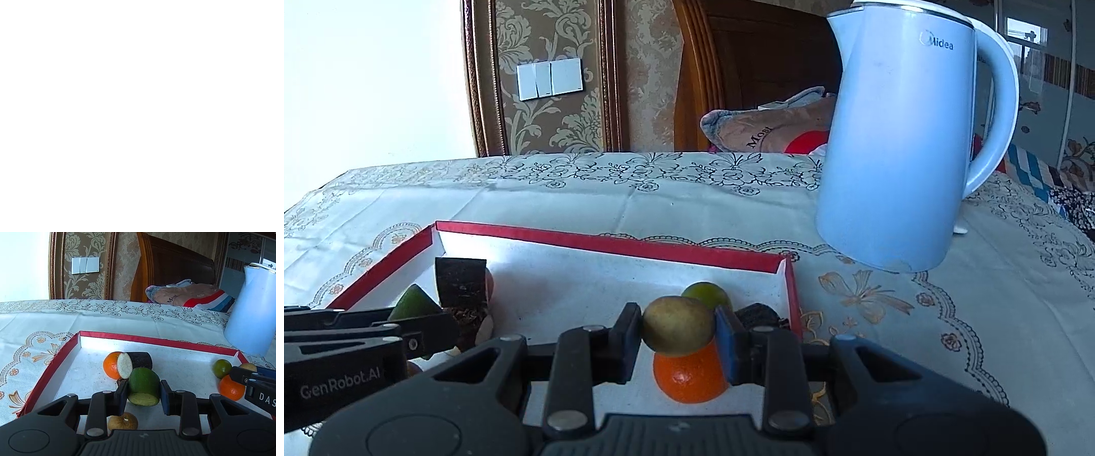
<question>Give the depth of the pale blue kettle seen at (258, 311) relative to the camera. Answer in millimetres.</question>
<answer>about 312mm</answer>
<question>Give the depth of the wooden headboard seen at (173, 263) relative to the camera. Answer in millimetres.</question>
<answer>about 1317mm</answer>
<question>Give the depth of the brownish fruit seen at (123, 421) relative to the camera. Answer in millimetres.</question>
<answer>about 149mm</answer>
<question>Give the depth of the patterned tablecloth seen at (36, 331) relative to the camera. Answer in millimetres.</question>
<answer>about 325mm</answer>
<question>Give the depth of the orange seen at (231, 388) relative to the camera. Answer in millimetres.</question>
<answer>about 203mm</answer>
<question>Give the depth of pixel (26, 403) relative to the camera. Answer in millimetres.</question>
<answer>about 137mm</answer>
<question>Kindly provide the distance between the brownish fruit seen at (123, 421) and the orange seen at (231, 388). Answer in millimetres.</question>
<answer>about 160mm</answer>
